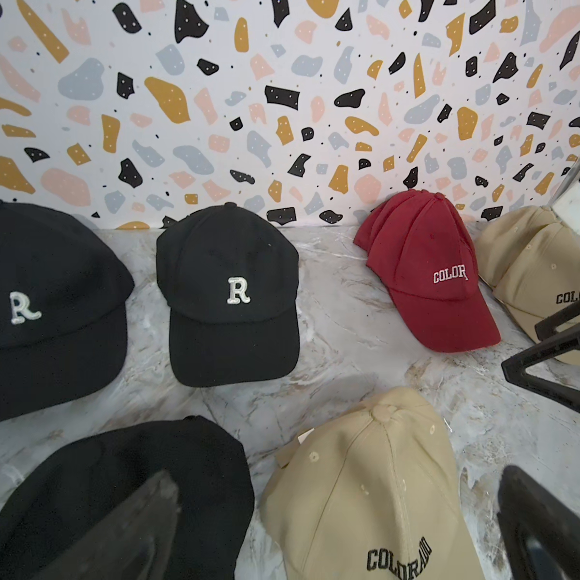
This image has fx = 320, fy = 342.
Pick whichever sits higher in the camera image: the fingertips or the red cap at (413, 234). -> The red cap at (413, 234)
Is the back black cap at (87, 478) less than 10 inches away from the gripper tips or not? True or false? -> True
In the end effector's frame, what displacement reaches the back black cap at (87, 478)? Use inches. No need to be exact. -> Left: 7 inches / down: 4 inches / forward: 3 inches
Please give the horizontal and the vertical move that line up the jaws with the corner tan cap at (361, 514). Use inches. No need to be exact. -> Right: 1 inch and down: 7 inches
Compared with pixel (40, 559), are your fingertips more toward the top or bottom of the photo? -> Top
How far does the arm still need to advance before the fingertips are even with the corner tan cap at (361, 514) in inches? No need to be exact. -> 4 inches
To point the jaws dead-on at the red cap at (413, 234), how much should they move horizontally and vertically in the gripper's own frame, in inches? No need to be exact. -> Right: 5 inches / down: 2 inches
